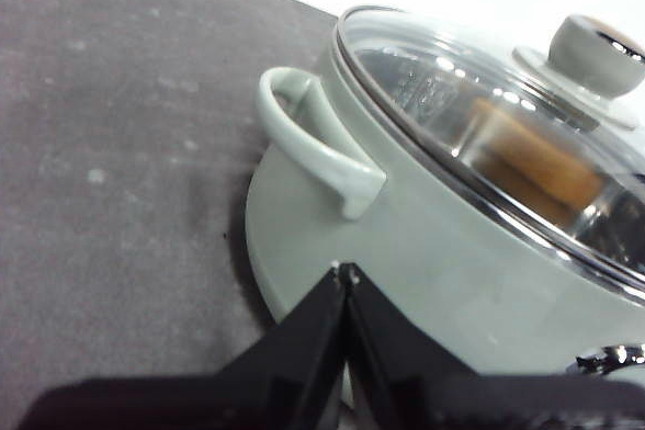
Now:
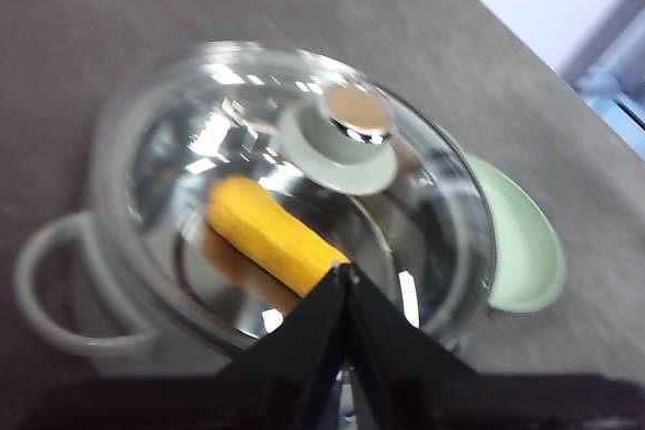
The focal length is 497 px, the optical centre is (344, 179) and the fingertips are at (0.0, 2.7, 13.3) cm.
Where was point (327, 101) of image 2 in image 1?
[584, 18]
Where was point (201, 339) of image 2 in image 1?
[455, 184]
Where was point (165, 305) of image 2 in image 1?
[411, 138]
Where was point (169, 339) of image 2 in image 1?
[400, 190]
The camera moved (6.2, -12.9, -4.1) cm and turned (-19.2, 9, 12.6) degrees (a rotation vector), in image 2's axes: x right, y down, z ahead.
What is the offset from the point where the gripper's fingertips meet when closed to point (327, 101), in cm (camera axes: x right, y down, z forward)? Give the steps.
Match in image 1: (584, 18)
Lens distortion: small
With the camera's turn undone = (584, 18) rotated by (19.2, -9, -12.6) degrees = (466, -230)
Disparity in y = -230 - 101 = -331 px
Pixels from centre = -230 - 179 = -409 px
Depth = (focal length * move down - pixels from centre * move ahead) / disparity = (497 * (-12.9) - (-409) * (-4.1)) / (-331) = (-6411.3 - 1676.9) / (-331) = -8088.2 / (-331) = 24.4 cm
Right of the camera = (x - centre x) * depth / focal length = (327 - 344) * 24.4 / 497 = -0.8 cm
Down from the camera = (y - centre y) * depth / focal length = (101 - 179) * 24.4 / 497 = -3.8 cm
Offset = (right, down, depth) - fingertips = (-0.8, -3.8, 24.4) - (0.0, 2.7, 13.3) = (-0.8, -6.5, 11.1) cm
Would closing now pinch that exact spot? no
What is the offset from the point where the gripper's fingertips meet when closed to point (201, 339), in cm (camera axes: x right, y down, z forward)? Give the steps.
Match in image 1: (455, 184)
Lens distortion: small
With the camera's turn undone = (455, 184) rotated by (19.2, -9, -12.6) degrees = (359, -3)
Disparity in y = -3 - 339 = -342 px
Pixels from centre = -3 - 179 = -182 px
Depth = (focal length * move down - pixels from centre * move ahead) / disparity = (497 * (-12.9) - (-182) * (-4.1)) / (-342) = (-6411.3 - 746.2) / (-342) = -7157.5 / (-342) = 20.9 cm
Right of the camera = (x - centre x) * depth / focal length = (201 - 344) * 20.9 / 497 = -6.0 cm
Down from the camera = (y - centre y) * depth / focal length = (339 - 179) * 20.9 / 497 = 6.7 cm
Offset = (right, down, depth) - fingertips = (-6.0, 6.7, 20.9) - (0.0, 2.7, 13.3) = (-6.0, 4.0, 7.6) cm
Would closing now pinch that exact spot? no
